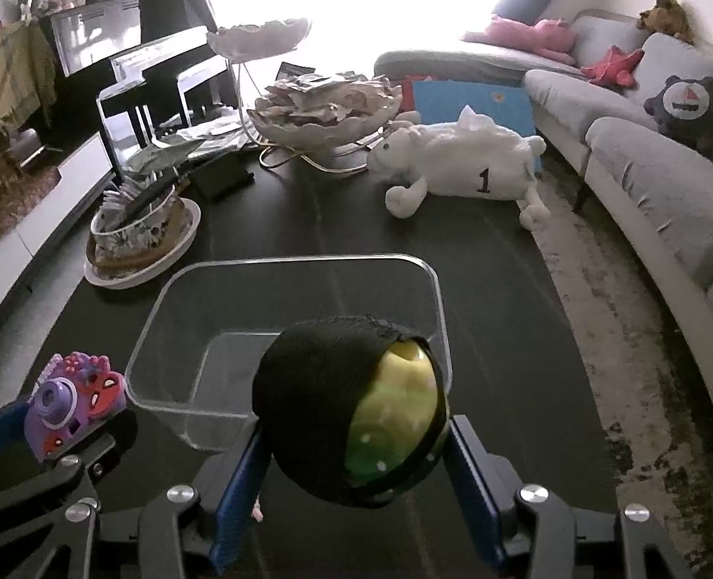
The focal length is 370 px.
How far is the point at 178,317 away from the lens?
1.026 feet

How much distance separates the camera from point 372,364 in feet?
0.307

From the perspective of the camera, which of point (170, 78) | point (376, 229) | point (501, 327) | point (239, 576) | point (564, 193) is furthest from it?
point (170, 78)

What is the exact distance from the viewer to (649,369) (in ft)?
2.346

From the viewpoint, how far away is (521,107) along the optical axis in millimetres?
601

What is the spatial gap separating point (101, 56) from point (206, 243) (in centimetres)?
246.0

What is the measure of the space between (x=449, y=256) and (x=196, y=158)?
21.26 inches

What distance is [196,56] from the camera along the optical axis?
6.041ft

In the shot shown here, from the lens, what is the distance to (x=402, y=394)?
9.2 cm

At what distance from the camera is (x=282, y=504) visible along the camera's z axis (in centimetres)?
24.9

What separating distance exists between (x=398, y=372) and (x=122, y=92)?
2.409 m

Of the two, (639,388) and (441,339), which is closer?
(441,339)

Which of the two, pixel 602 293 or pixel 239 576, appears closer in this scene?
pixel 239 576

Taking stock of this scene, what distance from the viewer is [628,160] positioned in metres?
0.765

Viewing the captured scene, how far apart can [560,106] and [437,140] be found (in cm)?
102.9

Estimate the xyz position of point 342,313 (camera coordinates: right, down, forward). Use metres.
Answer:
(-0.014, 0.023, 0.353)

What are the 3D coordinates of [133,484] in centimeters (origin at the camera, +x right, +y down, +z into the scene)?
(-20.5, 17.2, 25.7)

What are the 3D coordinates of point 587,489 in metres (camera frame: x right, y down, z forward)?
(0.196, 0.163, 0.231)

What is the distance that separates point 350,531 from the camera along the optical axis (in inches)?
9.15

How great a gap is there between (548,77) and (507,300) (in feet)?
4.725

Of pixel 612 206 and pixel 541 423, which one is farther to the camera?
pixel 612 206

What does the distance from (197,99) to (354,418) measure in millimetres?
2651

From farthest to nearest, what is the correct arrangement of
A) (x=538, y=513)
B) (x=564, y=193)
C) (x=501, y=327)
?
(x=564, y=193)
(x=501, y=327)
(x=538, y=513)
